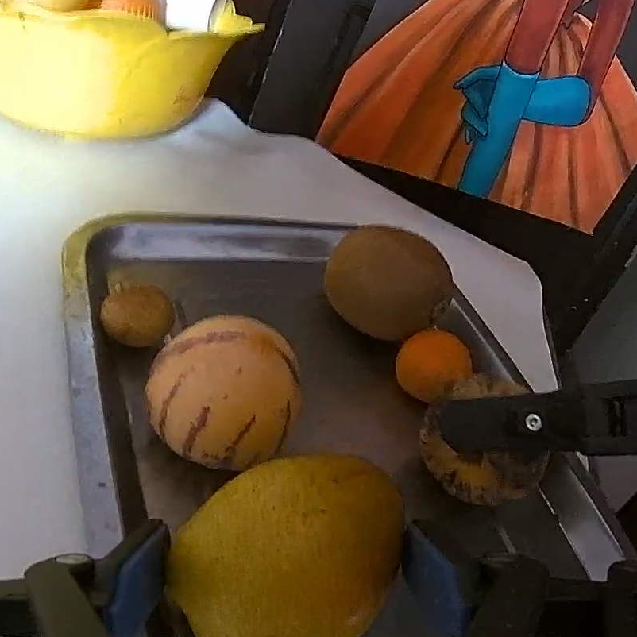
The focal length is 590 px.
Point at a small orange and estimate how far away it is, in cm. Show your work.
Pixel: (433, 359)
Edges: (400, 384), (462, 342)
Size in the image = √((462 − 400)² + (384 − 342)²) = 75 px
Actual size ≈ 3.3 cm
Depth = focal length × actual size / size in the image = 590 × 3.3 / 75 = 26.0 cm
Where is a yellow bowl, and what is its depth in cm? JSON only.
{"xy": [89, 72], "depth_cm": 29.7}
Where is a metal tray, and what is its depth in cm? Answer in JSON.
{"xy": [217, 266], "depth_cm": 29.1}
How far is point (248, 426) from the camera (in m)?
0.181
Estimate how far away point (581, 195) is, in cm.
89.9
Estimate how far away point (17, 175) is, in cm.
30.2
